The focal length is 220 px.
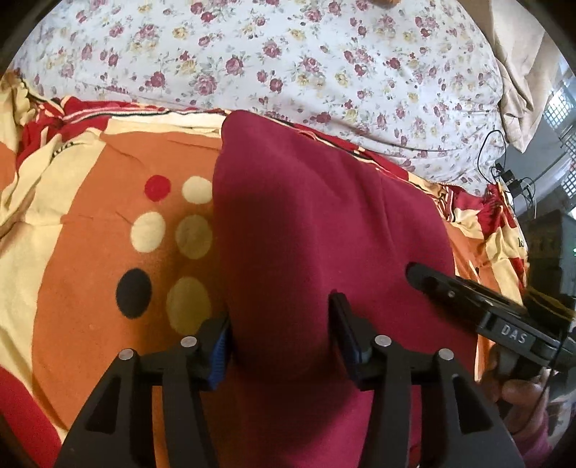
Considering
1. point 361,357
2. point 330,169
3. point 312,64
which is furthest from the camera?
point 312,64

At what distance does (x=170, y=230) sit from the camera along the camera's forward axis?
0.486ft

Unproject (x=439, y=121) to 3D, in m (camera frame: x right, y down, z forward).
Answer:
(0.346, -0.273, 0.363)

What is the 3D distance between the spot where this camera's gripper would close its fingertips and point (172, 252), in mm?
85

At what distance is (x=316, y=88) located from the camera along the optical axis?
273 millimetres

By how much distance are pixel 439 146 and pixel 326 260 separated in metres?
0.471

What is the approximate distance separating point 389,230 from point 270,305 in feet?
0.356

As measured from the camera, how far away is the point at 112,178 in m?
0.151

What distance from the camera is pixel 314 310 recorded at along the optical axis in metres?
0.096

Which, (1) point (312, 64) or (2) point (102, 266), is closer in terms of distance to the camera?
(2) point (102, 266)

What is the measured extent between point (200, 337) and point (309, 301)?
49mm

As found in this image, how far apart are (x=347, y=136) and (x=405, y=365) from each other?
361 mm

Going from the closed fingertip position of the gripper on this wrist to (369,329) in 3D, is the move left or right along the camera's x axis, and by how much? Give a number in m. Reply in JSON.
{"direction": "right", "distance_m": 0.034}

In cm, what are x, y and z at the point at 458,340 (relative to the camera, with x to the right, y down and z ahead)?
(12.5, 7.3, 11.5)

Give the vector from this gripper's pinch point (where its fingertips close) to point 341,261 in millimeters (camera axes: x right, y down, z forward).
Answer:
(33, -22, 2)

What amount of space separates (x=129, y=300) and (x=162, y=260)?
0.122 ft

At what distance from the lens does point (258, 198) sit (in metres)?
0.108

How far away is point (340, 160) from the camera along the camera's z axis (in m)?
0.158

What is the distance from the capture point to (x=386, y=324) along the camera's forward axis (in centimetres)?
12.5

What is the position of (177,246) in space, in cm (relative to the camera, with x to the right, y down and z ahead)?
(-7.9, 0.3, 14.3)

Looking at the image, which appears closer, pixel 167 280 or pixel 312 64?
pixel 167 280

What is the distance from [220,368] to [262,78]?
1.079 ft

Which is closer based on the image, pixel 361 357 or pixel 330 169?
pixel 361 357

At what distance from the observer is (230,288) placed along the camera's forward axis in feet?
0.325

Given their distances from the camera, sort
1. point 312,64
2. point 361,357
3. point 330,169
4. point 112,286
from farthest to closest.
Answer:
point 312,64 > point 330,169 > point 112,286 > point 361,357

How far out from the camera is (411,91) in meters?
0.317

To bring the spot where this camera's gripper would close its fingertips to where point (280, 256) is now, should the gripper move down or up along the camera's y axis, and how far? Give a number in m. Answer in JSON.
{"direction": "up", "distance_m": 0.028}
